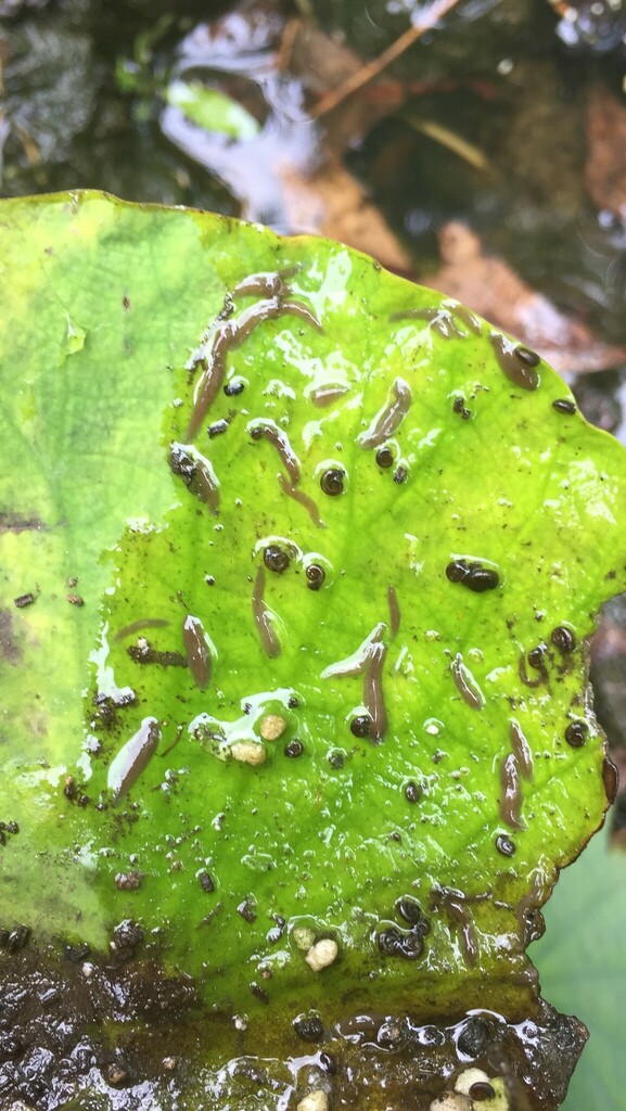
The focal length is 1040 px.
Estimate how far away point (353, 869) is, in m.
0.241
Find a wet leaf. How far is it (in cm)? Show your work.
Location: (212, 109)
Edges: (167, 87), (257, 132)
Apparent span = sqrt((257 - 167)**2 + (132 - 87)**2) = 101 px
Actual span ~ 3.3 cm
Distance from the camera = focal length * actual span / apparent span = 1040 * 3.3 / 101 = 34.0 cm
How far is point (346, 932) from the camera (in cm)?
24.1
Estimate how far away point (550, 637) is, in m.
0.236
